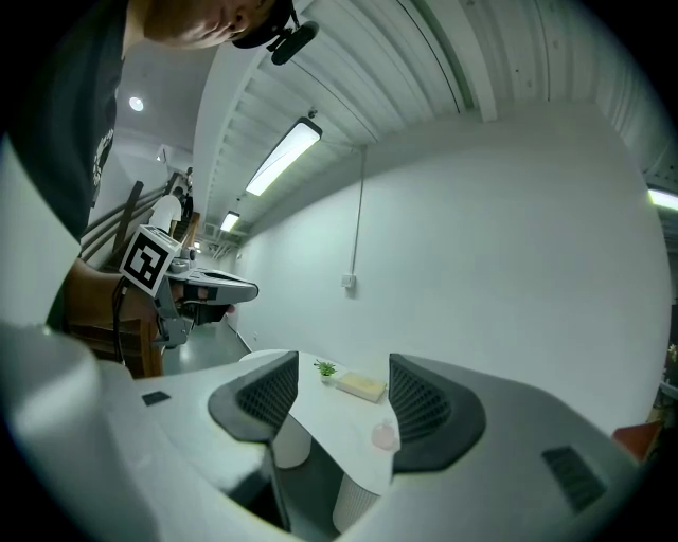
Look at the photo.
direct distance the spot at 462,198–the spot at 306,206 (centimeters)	154.3
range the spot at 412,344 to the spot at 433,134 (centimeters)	138.1
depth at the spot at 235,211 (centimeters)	276.3
